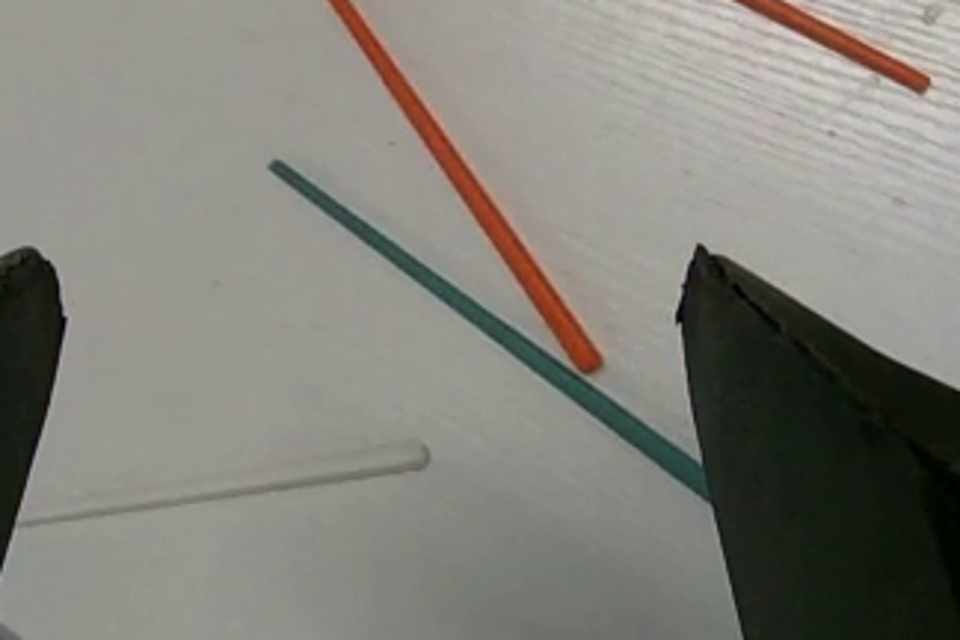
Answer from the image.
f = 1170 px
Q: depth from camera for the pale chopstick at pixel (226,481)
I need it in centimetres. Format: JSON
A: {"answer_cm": 35.4}
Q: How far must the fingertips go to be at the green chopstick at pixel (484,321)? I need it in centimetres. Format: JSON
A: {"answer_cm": 18.3}
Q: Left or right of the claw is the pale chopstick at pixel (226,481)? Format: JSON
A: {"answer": "left"}
